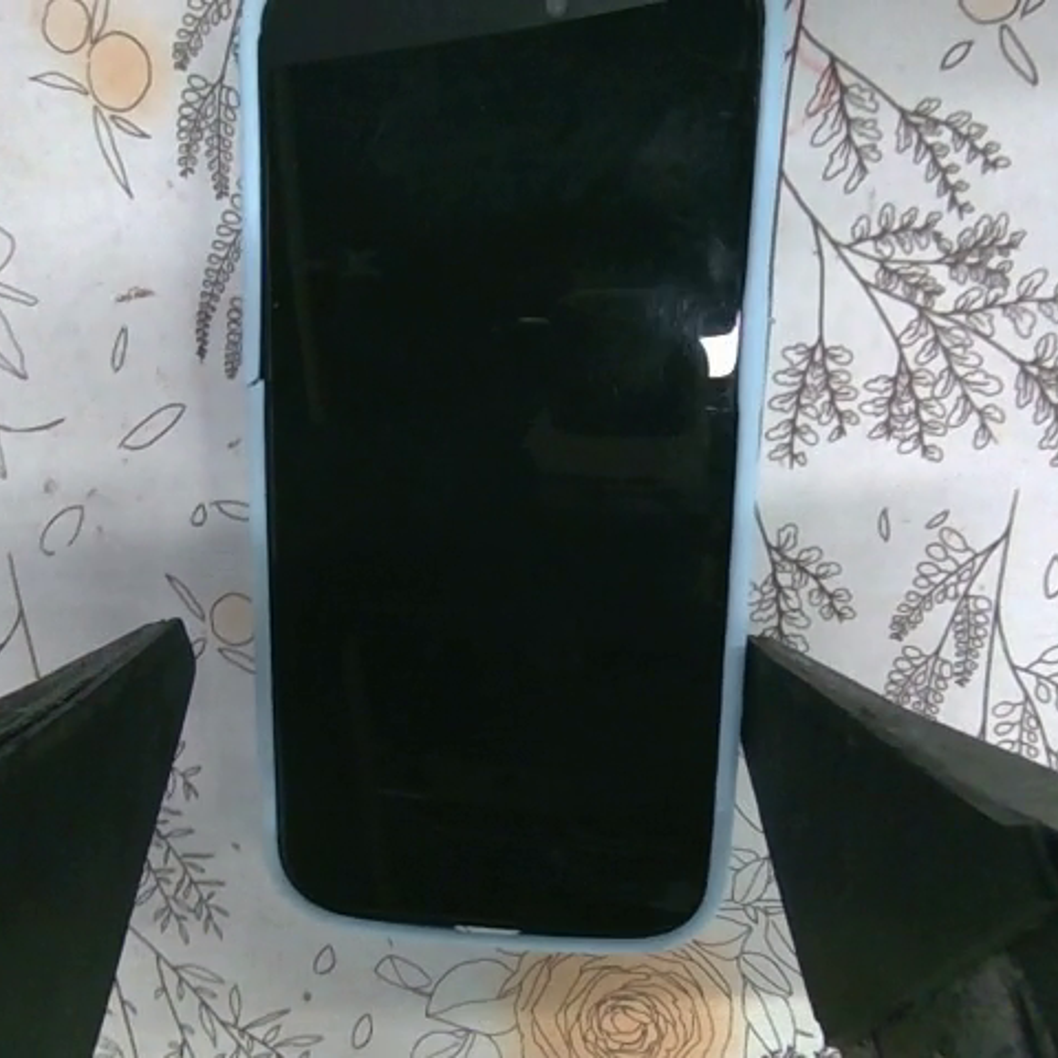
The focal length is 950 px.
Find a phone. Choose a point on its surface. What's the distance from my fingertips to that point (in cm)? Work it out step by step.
Where the fingertips would meet: at (451, 658), depth ≈ 14.9 cm
Phone: at (516, 148), depth ≈ 13.2 cm
Ahead = object depth - fingertip depth = 13.2 - 14.9 = -1.7 cm
Right of the fingertips ≈ 0.9 cm
Down from the fingertips ≈ -7.3 cm
Straight-line distance = √(ahead² + right² + down²) = √((-1.7)² + 0.9² + (-7.3)²) = 7.5 cm
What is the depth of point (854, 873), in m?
0.10
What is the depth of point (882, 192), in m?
0.14
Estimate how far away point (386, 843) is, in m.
0.15
